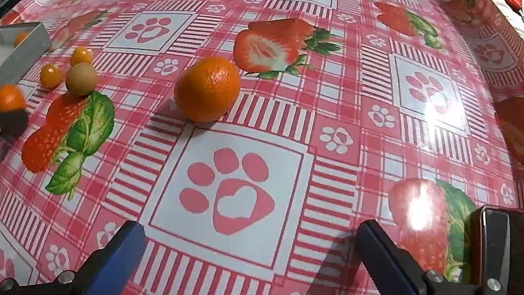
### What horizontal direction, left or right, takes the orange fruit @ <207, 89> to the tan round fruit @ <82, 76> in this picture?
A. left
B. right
A.

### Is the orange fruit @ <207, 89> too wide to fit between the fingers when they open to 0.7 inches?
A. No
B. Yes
B.

